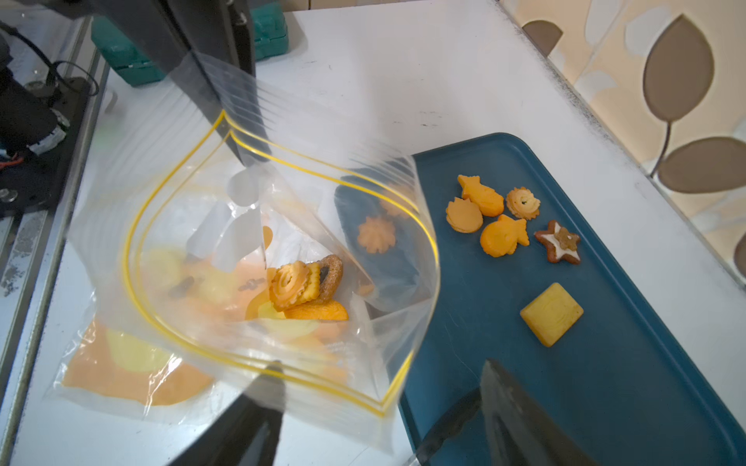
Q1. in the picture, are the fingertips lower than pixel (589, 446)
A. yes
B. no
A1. B. no

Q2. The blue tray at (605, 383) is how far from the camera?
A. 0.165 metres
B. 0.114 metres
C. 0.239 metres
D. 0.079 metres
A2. C. 0.239 metres

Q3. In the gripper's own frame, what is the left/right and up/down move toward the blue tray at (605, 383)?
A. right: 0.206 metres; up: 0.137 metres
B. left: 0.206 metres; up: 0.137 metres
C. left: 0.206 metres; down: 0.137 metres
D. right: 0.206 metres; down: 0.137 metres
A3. D. right: 0.206 metres; down: 0.137 metres

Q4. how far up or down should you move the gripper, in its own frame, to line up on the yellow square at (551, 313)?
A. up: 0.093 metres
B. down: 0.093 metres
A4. B. down: 0.093 metres

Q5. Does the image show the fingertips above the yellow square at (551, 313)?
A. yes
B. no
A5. B. no

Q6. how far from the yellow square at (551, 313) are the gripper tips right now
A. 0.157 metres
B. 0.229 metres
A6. B. 0.229 metres

